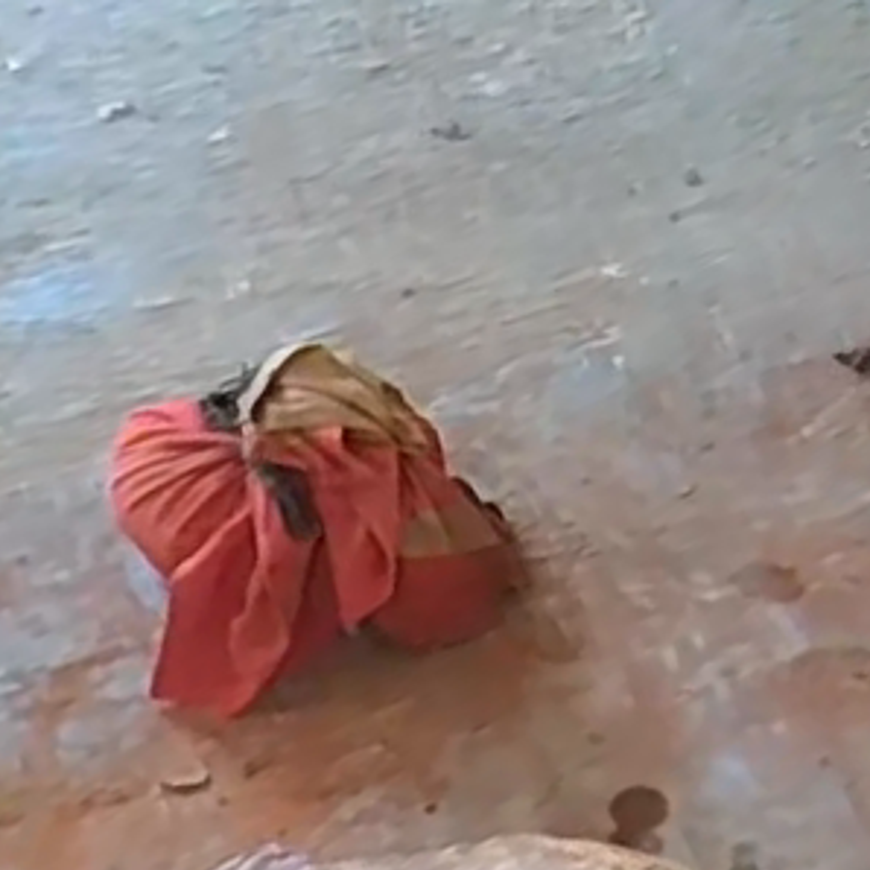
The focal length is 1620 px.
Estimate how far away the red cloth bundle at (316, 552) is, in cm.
89.0
